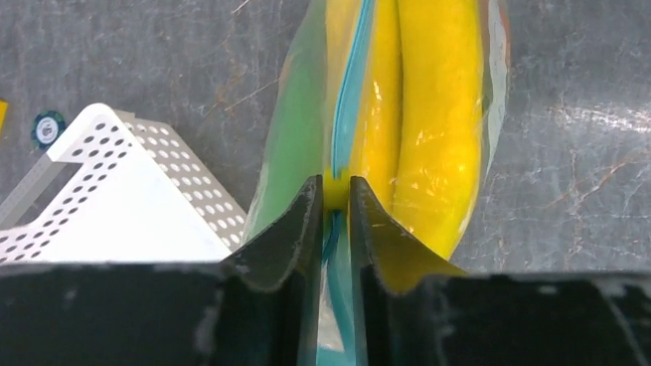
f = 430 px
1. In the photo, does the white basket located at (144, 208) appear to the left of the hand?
yes
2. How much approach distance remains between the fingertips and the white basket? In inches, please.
4.6
